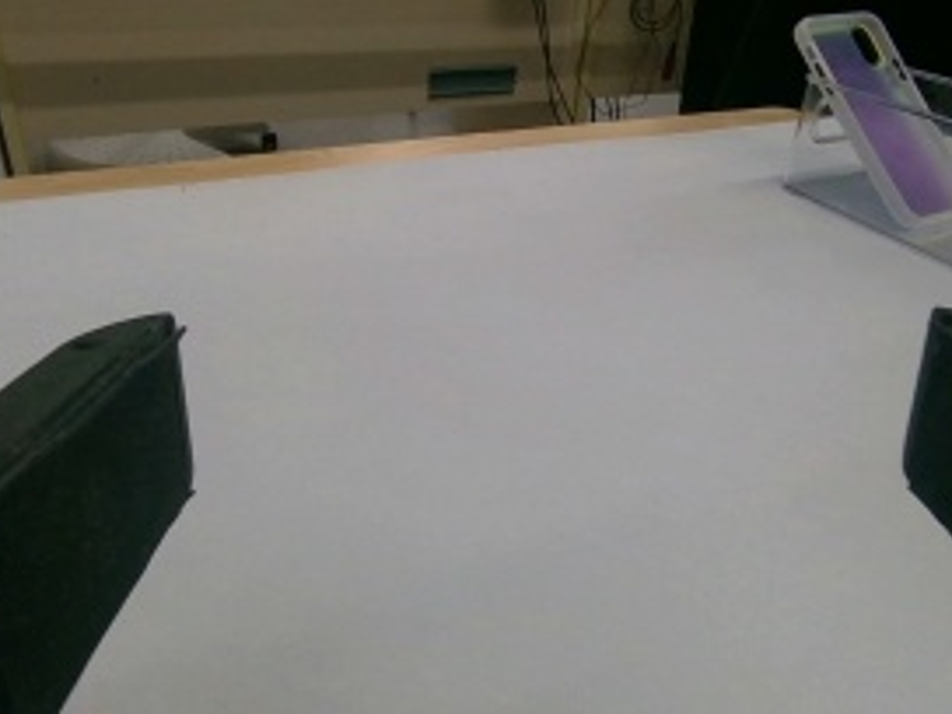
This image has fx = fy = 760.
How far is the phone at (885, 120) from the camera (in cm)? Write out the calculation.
True span ≈ 14.9 cm
Endpoints: (829, 17), (942, 222)
Span in pixels = sqrt((942 - 829)^2 + (222 - 17)^2) = 234 px
Distance from the camera = focal length * true span / span in pixels = 760 * 14.9 / 234 = 48.4 cm
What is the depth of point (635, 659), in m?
0.188
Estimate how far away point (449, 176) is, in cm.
47.5
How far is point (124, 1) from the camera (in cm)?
127.0
